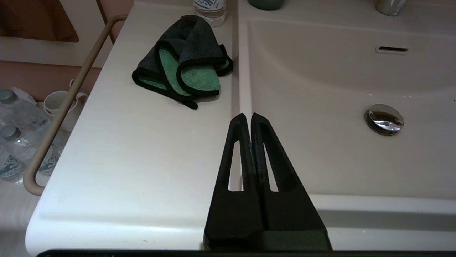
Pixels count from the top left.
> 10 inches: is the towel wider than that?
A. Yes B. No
B
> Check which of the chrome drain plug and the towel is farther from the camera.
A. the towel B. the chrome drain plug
B
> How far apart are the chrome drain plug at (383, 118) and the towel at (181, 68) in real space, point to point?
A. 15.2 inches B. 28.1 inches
A
